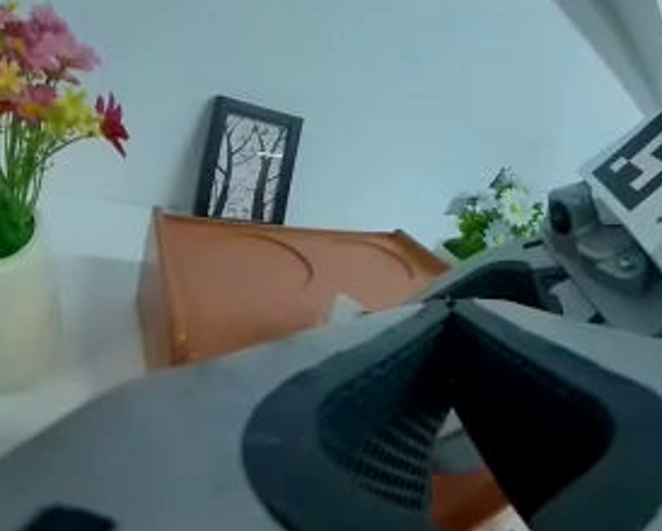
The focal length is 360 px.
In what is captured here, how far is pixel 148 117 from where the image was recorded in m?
0.384

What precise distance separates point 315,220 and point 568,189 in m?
0.431

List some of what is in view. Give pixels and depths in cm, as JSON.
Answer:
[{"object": "container", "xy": [262, 286], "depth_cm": 26.1}]

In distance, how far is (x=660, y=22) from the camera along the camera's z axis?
23.33 inches

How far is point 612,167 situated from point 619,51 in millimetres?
1221

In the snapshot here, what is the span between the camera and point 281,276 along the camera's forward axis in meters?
0.279

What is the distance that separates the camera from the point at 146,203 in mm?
435

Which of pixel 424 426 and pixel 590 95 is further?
pixel 590 95

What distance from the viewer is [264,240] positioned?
0.315 metres

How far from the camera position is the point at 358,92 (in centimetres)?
48.0

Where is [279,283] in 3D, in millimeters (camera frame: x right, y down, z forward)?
(-36, 13, 270)

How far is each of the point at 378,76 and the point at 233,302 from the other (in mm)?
399

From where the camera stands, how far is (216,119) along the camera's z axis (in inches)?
15.86

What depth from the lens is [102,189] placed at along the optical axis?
0.404 meters

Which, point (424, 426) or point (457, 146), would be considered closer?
point (424, 426)

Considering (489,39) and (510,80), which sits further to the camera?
(510,80)

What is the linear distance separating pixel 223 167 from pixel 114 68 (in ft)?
0.525

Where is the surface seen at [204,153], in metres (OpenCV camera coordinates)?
(-0.149, -0.119, 0.416)
